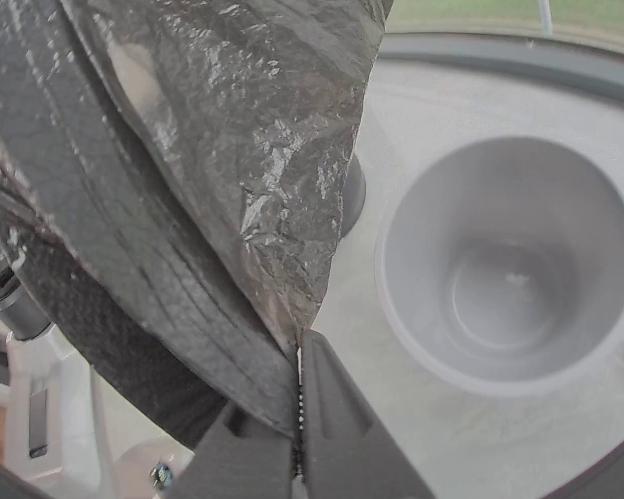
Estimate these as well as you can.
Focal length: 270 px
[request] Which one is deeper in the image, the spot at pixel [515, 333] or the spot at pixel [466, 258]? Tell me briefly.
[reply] The spot at pixel [466, 258] is deeper.
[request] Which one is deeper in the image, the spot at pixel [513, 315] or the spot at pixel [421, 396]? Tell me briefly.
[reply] The spot at pixel [421, 396] is deeper.
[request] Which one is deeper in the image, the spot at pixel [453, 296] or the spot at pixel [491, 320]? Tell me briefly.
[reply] The spot at pixel [453, 296] is deeper.
